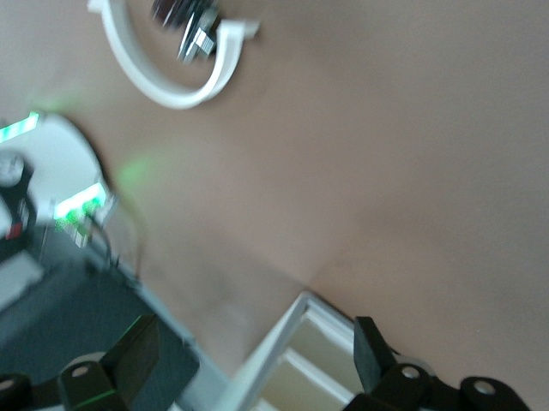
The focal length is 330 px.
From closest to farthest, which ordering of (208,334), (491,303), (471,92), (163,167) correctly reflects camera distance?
1. (471,92)
2. (491,303)
3. (163,167)
4. (208,334)

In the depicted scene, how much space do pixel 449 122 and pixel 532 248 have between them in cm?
13.1

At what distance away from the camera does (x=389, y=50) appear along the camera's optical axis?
0.826ft

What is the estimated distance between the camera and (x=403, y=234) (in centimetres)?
33.1

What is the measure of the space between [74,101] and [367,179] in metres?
0.443

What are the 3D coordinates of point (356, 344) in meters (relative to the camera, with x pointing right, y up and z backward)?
(0.035, -0.060, -0.146)

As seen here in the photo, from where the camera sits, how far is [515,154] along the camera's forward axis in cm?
24.7

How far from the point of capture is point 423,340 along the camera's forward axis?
0.396m

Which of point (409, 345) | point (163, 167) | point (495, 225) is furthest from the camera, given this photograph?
point (163, 167)

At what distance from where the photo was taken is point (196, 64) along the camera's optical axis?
34.6cm

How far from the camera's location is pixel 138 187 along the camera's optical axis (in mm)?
525

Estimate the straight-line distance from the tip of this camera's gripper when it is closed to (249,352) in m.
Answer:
0.526

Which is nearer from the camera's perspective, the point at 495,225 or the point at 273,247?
the point at 495,225

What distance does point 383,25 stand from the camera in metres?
0.245

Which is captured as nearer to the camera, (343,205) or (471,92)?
(471,92)

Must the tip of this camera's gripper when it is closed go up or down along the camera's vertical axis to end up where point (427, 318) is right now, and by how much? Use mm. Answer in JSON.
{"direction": "down", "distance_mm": 62}

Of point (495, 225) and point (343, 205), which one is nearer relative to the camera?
point (495, 225)

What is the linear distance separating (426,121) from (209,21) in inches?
8.24

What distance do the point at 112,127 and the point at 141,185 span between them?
0.310ft

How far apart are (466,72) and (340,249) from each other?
8.54 inches

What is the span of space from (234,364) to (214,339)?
73 millimetres

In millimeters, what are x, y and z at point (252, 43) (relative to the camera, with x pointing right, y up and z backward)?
(-22, 152, -303)

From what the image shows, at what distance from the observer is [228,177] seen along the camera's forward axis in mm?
412

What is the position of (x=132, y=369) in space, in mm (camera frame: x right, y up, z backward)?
(-54, -60, -123)

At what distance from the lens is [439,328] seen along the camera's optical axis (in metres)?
0.373

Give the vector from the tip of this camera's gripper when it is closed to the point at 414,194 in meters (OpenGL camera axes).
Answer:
(0.136, 0.075, -0.139)

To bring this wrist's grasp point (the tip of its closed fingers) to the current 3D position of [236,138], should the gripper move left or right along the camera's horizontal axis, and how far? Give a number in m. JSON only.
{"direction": "left", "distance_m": 0.035}
